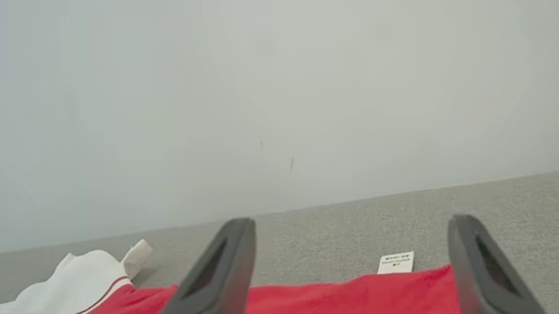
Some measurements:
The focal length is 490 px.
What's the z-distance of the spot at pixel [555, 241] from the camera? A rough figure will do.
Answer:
Close to 32 cm.
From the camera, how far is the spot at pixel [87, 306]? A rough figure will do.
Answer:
Approximately 39 cm.
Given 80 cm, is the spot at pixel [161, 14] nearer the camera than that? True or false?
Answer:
true
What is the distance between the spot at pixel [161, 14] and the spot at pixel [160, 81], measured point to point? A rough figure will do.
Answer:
It's about 8 cm.
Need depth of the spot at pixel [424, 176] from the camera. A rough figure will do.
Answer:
About 62 cm from the camera.
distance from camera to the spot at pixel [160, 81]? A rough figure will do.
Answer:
It's roughly 67 cm from the lens.
